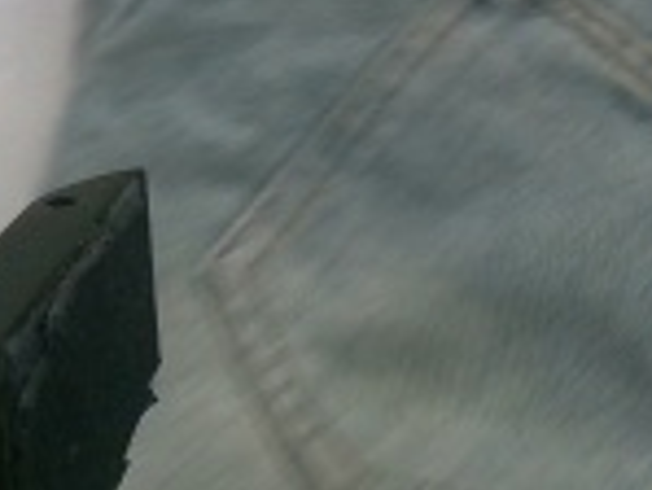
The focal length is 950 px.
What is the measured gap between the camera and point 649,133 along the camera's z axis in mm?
185

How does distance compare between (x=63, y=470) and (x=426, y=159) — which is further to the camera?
(x=426, y=159)

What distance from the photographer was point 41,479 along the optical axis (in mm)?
76

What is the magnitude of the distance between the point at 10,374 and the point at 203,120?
0.128 meters

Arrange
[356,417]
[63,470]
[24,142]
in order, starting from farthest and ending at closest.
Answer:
[24,142] > [356,417] > [63,470]

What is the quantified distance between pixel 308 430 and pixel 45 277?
9.4 cm

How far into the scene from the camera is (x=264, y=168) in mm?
188

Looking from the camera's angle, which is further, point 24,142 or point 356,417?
point 24,142

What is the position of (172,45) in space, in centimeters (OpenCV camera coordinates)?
(-3.2, -4.2, 20.3)

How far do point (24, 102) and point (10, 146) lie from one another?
0.017 meters

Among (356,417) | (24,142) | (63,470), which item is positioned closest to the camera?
(63,470)

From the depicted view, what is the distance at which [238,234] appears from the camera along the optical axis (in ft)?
0.602

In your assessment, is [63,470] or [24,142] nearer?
[63,470]

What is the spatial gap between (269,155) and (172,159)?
0.065 ft

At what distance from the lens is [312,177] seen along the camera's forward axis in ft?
0.611

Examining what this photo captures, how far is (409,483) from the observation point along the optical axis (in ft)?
0.536

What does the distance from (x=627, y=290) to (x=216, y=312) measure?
7.6 centimetres

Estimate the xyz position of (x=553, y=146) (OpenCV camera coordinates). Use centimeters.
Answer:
(4.5, -1.9, 18.4)

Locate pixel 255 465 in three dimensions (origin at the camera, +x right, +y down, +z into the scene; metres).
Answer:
(-0.012, 0.038, 0.164)

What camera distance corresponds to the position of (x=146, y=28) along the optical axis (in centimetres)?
20.5

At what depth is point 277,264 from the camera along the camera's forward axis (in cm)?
18.1

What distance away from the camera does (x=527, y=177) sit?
183 mm
